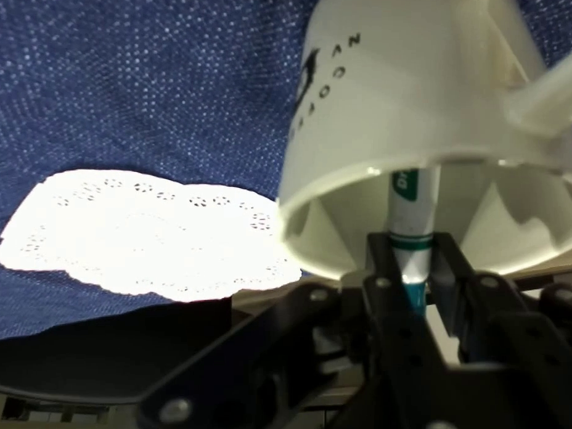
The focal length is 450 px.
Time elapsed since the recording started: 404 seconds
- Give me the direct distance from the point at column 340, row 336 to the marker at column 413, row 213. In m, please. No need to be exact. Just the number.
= 0.05
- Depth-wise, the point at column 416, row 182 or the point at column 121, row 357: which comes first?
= point at column 416, row 182
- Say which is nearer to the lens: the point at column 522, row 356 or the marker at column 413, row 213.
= point at column 522, row 356
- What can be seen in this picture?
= A black gripper holds a white and green marker at the mouth of a pale mug, with a white lacy doily on blue fabric beside it.
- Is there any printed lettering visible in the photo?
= Yes, there is.
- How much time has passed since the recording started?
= 404 seconds
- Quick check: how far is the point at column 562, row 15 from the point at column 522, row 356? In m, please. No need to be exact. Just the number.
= 0.14
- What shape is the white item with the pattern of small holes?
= Roughly oval
